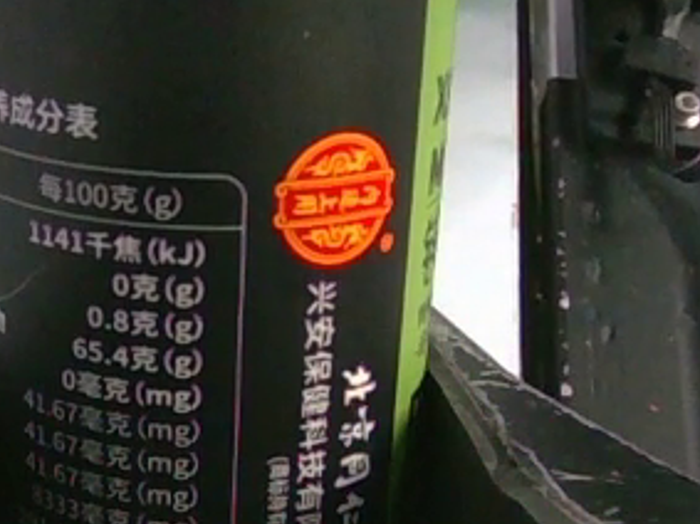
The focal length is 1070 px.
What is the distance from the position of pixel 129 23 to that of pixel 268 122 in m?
0.01

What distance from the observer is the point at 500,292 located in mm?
383

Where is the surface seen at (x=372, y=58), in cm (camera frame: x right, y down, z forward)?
(0.2, -1.8, 9.6)

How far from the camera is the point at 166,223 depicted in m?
0.10

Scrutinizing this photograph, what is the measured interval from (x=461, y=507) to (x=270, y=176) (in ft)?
0.12

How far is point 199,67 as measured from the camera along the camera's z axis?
3.55 inches

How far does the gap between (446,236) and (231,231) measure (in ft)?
0.98

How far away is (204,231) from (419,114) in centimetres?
2.5

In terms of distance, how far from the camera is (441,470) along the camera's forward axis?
0.11 m

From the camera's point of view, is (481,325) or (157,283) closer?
(157,283)

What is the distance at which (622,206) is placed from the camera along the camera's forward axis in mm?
401

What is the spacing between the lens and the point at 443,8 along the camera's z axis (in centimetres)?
10.4

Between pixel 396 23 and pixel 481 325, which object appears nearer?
pixel 396 23

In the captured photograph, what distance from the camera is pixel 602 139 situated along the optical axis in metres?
0.41

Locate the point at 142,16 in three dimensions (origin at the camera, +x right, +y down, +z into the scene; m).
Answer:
(-0.018, -0.021, 0.089)

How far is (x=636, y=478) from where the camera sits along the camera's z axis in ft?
0.29

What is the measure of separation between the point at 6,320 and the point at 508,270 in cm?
29.7

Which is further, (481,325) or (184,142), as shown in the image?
(481,325)

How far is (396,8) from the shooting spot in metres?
0.10

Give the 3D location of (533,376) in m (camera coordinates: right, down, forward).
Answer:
(0.060, 0.038, 0.369)

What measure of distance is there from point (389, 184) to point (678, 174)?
32.8 cm
